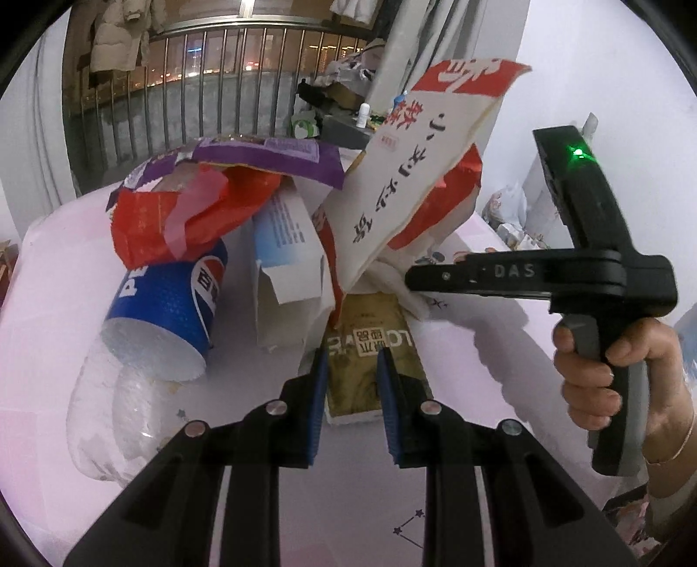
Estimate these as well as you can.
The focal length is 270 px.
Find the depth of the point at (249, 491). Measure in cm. 4.7 centimetres
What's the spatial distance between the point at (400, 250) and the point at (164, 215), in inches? 6.0 inches
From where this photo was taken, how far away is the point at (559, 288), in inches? 3.6 inches
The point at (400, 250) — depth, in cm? 18.7 centimetres
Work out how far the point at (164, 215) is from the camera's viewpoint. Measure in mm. 114 millimetres
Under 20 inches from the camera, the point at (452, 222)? Yes
